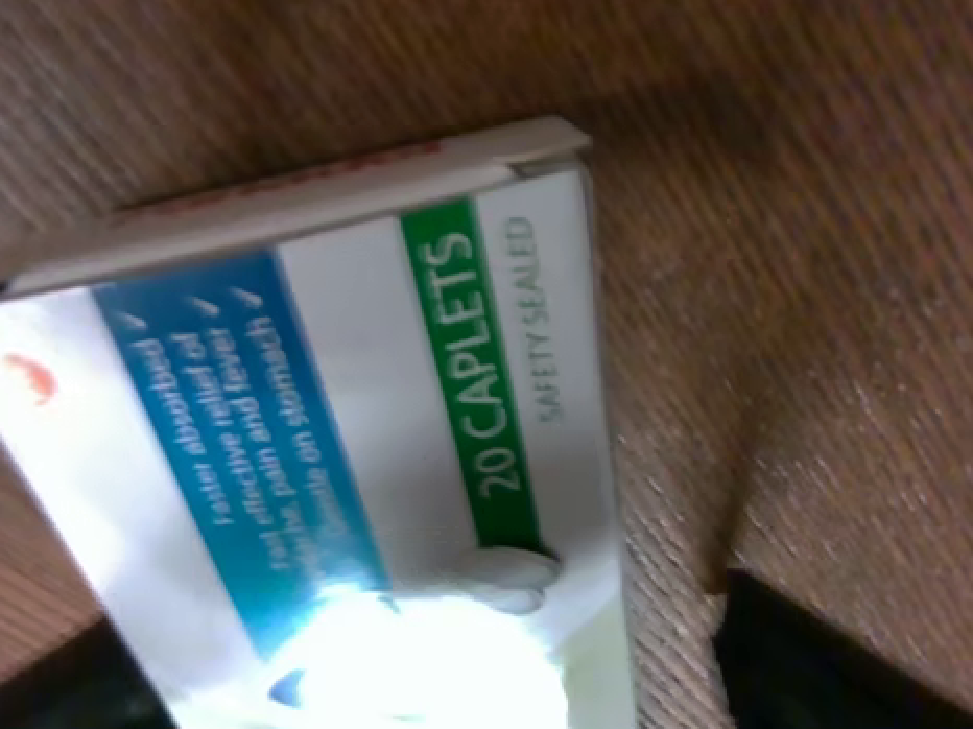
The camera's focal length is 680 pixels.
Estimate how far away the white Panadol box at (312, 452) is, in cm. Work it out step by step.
Real size: about 4.8 cm
Endpoints: (26, 477), (605, 428)
Size in the image = sqrt((605 - 26)^2 + (477 - 428)^2) = 581 px
Distance = focal length * real size / size in the image = 680 * 4.8 / 581 = 5.6 cm
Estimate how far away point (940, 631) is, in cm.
11.0
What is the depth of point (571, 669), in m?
0.07
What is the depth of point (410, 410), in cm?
5.4
